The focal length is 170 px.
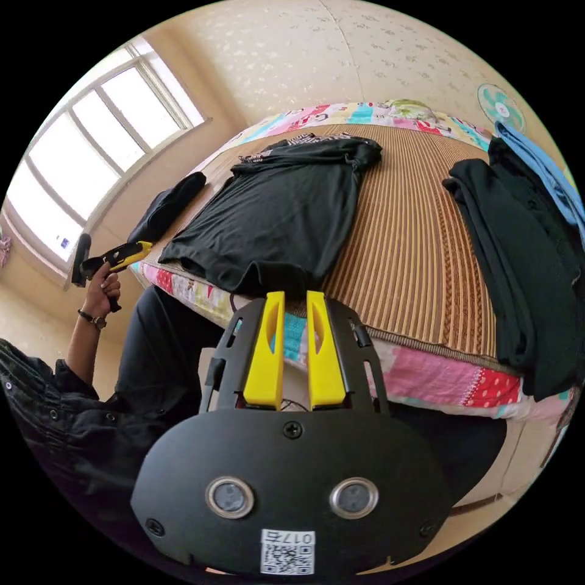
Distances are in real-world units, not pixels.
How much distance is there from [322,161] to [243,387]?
42.0 cm

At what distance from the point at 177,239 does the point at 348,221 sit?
1.257 ft

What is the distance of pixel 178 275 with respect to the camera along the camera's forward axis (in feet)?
0.958

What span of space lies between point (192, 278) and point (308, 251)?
0.204m

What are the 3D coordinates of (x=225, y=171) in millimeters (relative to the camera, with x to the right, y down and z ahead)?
(-249, -469, 500)

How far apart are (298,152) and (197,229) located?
308 mm

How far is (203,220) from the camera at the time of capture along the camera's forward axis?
0.347m

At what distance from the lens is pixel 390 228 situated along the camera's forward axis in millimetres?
196

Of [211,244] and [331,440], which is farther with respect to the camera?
[211,244]

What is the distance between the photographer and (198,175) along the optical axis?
46.4 cm

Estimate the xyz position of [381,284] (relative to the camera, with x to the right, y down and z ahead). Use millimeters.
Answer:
(97, -16, 173)

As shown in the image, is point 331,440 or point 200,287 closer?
point 331,440

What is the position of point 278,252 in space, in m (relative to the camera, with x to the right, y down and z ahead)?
(-0.020, -0.063, 0.227)

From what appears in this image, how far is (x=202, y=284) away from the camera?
0.255 metres

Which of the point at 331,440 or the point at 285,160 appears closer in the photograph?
the point at 331,440

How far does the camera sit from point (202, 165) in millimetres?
703

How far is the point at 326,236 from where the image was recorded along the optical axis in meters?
0.216

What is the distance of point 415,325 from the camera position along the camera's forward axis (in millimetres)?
144

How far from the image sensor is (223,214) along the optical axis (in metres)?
0.318

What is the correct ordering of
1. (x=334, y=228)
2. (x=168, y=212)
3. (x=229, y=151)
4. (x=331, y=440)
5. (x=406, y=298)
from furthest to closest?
(x=229, y=151) → (x=168, y=212) → (x=334, y=228) → (x=406, y=298) → (x=331, y=440)

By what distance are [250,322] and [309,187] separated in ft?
0.915

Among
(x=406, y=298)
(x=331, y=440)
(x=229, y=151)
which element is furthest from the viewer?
(x=229, y=151)

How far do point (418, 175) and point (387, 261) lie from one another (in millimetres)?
237
